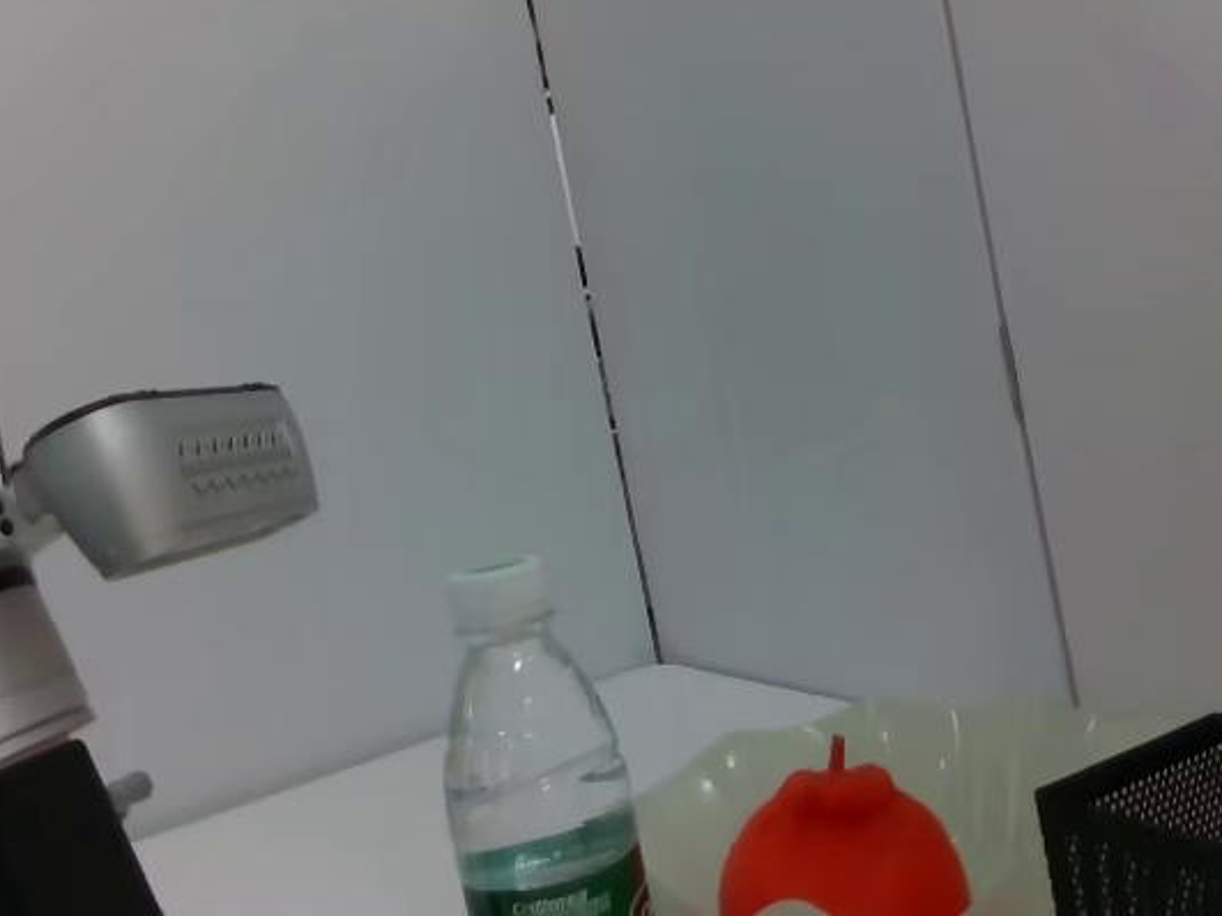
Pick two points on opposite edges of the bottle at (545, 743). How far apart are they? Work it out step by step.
Physical size ≈ 5.5 cm
Edge pixels: (445, 760), (615, 732)
Size in pixels = sqrt((615 - 445)^2 + (760 - 732)^2) = 172 px
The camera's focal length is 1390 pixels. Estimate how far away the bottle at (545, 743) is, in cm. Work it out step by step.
Depth = focal length * physical size / size in pixels = 1390 * 5.5 / 172 = 44.4 cm
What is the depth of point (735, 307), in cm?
86.9
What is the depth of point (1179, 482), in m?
0.61
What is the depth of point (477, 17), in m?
0.99
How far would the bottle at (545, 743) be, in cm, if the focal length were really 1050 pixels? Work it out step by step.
Depth = focal length * physical size / size in pixels = 1050 * 5.5 / 172 = 33.6 cm
